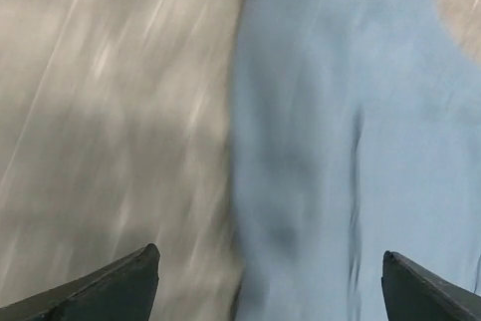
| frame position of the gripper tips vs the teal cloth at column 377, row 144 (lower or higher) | lower |
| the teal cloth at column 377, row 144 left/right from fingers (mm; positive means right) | 68 |
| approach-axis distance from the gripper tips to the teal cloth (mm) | 125 |
